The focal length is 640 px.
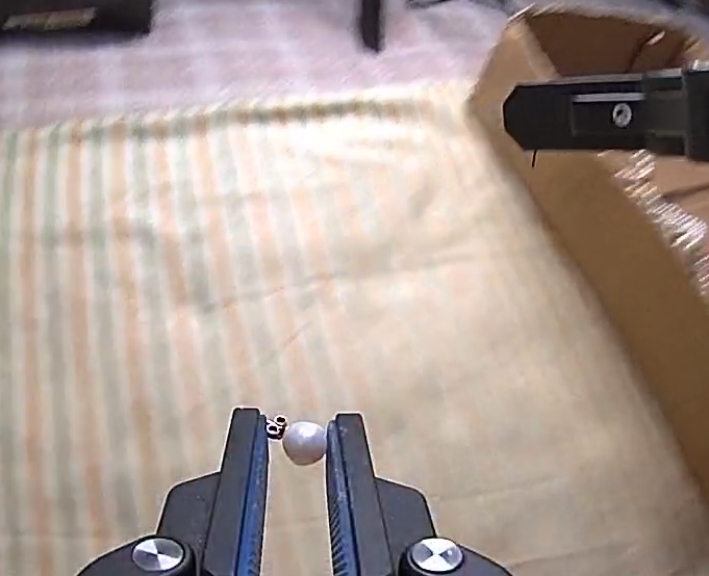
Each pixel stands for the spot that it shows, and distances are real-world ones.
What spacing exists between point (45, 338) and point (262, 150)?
12.8 centimetres

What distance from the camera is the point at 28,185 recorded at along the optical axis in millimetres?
239

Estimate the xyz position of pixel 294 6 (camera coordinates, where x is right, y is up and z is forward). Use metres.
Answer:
(-0.034, 0.170, 0.362)

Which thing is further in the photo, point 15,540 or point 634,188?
point 634,188

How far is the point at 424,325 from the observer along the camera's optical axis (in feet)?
0.816

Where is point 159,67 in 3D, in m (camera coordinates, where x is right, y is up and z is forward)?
(-0.097, 0.112, 0.302)

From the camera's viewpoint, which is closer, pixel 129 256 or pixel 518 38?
pixel 129 256

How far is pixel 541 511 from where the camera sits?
215 mm

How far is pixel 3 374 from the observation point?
0.637 ft

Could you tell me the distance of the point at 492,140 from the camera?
12.37 inches

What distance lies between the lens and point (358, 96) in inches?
12.16

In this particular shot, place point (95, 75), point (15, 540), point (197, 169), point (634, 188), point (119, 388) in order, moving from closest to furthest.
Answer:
point (15, 540) < point (119, 388) < point (634, 188) < point (197, 169) < point (95, 75)

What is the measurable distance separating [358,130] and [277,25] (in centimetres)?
10.0

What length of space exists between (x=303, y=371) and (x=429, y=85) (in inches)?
7.15

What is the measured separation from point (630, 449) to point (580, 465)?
0.027m

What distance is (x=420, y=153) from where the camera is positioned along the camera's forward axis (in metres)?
0.302

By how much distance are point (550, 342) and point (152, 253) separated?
0.164 metres

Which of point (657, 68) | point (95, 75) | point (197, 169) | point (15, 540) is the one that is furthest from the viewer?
point (657, 68)

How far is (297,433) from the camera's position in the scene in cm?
12.4

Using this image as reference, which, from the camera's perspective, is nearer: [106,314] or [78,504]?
[78,504]

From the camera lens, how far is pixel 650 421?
24.7cm

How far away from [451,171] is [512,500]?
157 mm

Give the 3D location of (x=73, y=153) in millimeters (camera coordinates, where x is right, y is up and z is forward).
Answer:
(-120, 58, 254)
